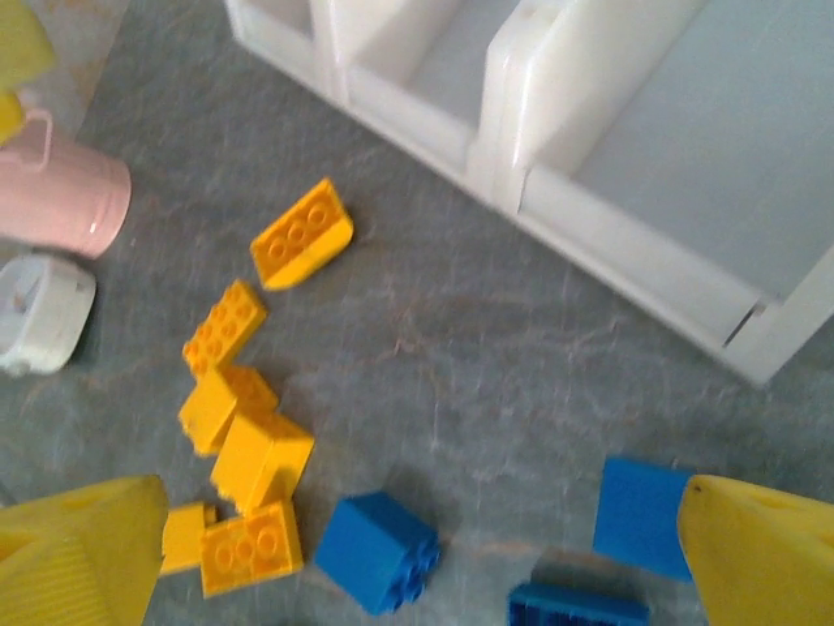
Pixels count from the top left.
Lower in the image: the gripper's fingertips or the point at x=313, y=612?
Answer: the point at x=313, y=612
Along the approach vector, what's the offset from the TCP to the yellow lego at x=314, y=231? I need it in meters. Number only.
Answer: 0.201
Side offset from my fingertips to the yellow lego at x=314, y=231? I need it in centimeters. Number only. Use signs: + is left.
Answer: +5.9
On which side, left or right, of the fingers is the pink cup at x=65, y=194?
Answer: left
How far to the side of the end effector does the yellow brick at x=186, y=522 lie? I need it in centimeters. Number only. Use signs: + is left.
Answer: +13.4
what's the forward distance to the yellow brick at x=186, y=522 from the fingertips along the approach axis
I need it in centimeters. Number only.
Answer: 13.7
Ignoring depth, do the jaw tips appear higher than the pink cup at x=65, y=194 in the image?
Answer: no
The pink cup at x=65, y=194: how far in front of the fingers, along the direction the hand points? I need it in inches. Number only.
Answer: 12.3
